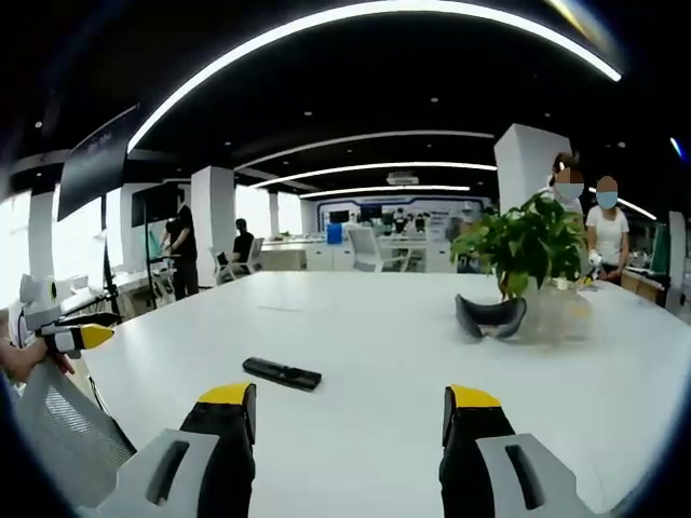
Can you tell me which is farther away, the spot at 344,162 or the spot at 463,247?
the spot at 344,162
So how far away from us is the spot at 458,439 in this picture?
0.06 m
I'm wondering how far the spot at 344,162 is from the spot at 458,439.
4.91 m
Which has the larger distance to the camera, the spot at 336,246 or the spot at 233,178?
the spot at 233,178
